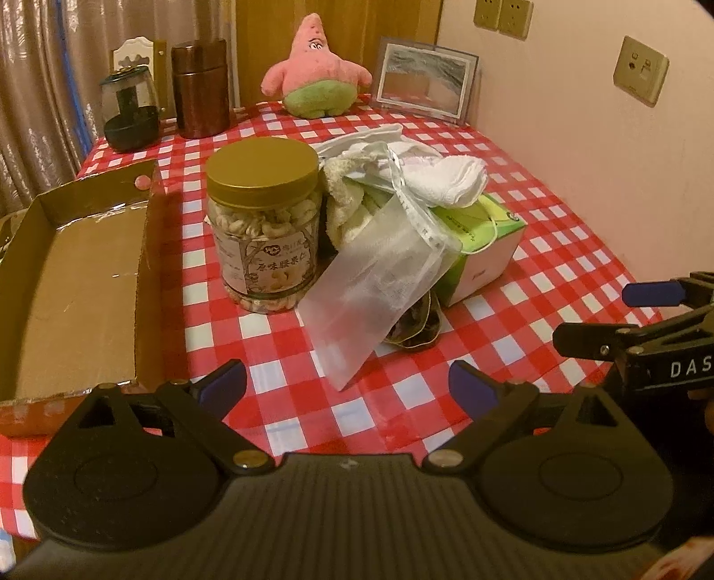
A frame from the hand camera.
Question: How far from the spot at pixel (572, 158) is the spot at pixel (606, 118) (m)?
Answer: about 0.107 m

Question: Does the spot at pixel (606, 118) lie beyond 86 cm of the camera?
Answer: no

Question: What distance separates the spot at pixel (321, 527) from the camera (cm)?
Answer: about 4.2 cm

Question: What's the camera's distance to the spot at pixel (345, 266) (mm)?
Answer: about 269 mm

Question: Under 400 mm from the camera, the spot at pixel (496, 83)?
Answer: no

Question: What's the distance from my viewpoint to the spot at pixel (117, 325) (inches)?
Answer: about 11.0 in

